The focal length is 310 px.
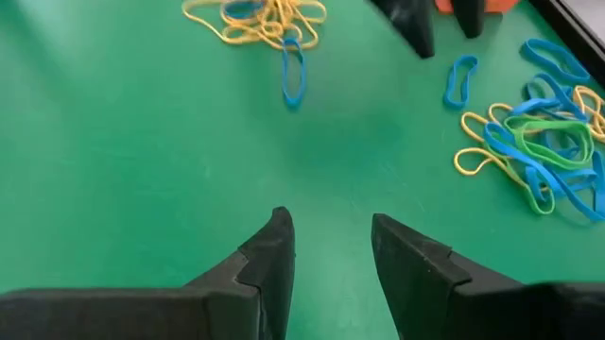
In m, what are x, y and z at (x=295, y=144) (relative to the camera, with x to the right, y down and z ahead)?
(-0.009, -0.023, 0.258)

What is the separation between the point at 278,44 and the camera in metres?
0.316

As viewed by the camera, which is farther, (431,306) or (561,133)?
(561,133)

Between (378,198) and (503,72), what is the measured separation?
0.217 metres

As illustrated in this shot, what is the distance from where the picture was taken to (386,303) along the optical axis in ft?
0.659

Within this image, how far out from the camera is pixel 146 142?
25.0 cm

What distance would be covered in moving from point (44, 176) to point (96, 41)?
0.154m

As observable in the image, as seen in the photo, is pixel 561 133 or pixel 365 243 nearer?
pixel 365 243

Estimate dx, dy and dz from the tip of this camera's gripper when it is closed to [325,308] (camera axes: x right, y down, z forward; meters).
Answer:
(0.002, 0.070, 0.088)

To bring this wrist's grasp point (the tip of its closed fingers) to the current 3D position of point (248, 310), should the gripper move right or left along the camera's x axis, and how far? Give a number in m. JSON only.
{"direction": "left", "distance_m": 0.020}

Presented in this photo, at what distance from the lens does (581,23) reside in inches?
13.59

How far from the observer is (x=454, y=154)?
0.872 feet

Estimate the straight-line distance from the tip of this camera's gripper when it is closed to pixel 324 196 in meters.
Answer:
0.128

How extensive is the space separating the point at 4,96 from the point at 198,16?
0.627ft

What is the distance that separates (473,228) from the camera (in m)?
0.232

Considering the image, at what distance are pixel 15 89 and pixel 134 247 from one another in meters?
0.195

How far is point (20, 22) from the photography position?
308 mm

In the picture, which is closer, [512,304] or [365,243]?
[512,304]

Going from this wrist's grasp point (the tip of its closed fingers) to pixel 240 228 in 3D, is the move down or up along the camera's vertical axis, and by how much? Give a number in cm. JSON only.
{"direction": "down", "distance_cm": 2.2}

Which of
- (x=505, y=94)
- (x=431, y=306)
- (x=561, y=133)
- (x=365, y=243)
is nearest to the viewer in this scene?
(x=431, y=306)

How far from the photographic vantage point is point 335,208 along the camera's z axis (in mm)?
232

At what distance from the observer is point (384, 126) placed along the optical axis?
0.903 feet

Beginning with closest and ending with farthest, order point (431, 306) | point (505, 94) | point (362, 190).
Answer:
point (431, 306) < point (362, 190) < point (505, 94)

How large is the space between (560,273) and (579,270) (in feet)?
0.051

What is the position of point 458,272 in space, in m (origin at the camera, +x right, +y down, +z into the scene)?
(0.032, 0.021, 0.065)

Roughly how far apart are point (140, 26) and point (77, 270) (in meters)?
0.249

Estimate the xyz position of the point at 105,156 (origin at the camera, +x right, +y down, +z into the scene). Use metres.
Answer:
(-0.159, -0.012, 0.241)
